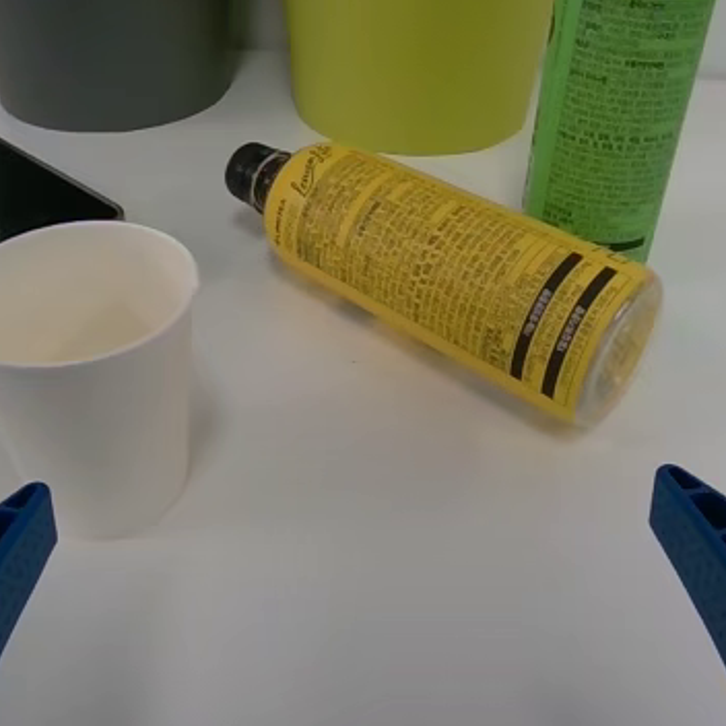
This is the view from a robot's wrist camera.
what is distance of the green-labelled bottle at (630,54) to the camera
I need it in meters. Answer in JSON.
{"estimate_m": 0.315}
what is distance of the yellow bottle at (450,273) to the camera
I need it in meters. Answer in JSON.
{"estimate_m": 0.300}
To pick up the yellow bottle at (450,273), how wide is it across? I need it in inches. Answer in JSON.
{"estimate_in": 2.4}
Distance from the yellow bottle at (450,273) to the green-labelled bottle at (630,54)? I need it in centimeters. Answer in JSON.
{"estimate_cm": 11.3}
